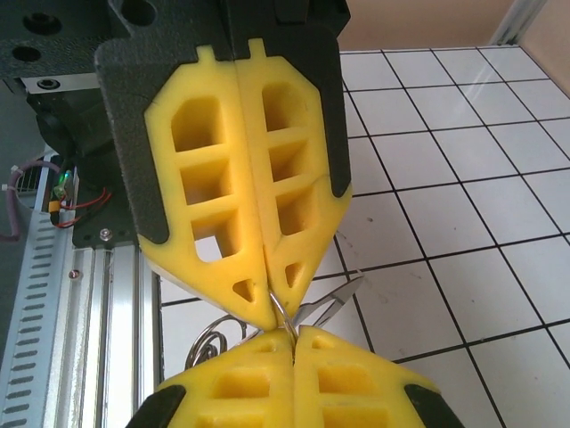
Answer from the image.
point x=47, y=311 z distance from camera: 336 mm
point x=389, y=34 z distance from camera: 685 mm
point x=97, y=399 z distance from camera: 302 mm
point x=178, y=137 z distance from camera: 75 mm
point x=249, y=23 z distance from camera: 71 mm
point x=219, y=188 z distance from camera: 84 mm
